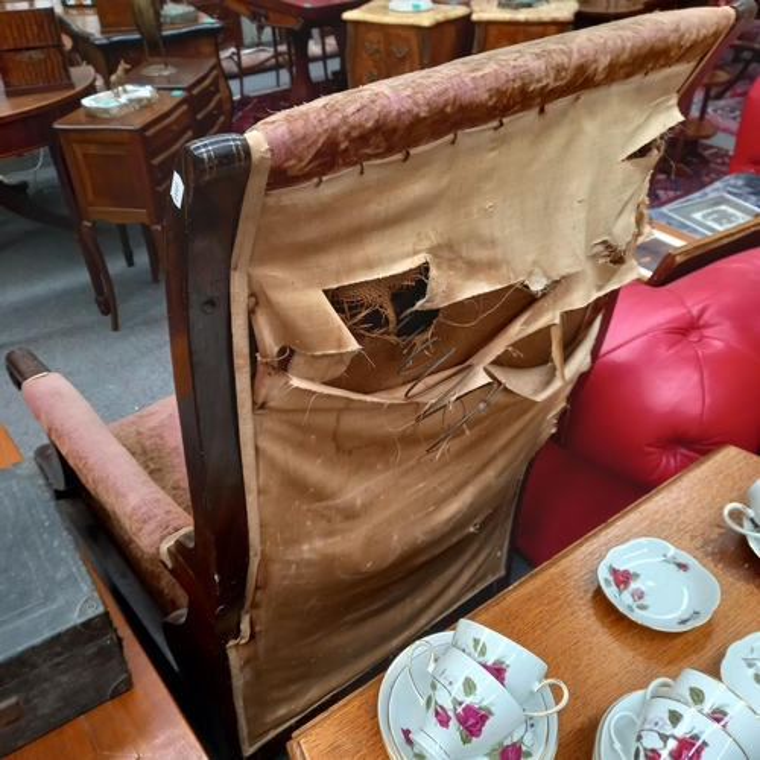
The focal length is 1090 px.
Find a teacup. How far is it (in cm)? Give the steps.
Position in the image: (506, 663)
Endpoints: (456, 627), (566, 704)
Size in pixels = √((566 − 456)² + (704 − 627)²) = 134 px
Actual size ≈ 11.6 cm
Depth = focal length × actual size ÷ size in pixels = 1090 × 11.6 ÷ 134 = 94.4 cm
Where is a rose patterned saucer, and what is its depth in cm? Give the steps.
Position in the image: (658, 585)
Endpoints: (602, 561), (715, 608)
Size in pixels = √((715 − 602)² + (608 − 561)²) = 122 px
Actual size ≈ 12.2 cm
Depth = focal length × actual size ÷ size in pixels = 1090 × 12.2 ÷ 122 = 109.0 cm
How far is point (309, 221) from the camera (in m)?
0.86
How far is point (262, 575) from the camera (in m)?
1.10
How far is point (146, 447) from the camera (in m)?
1.52
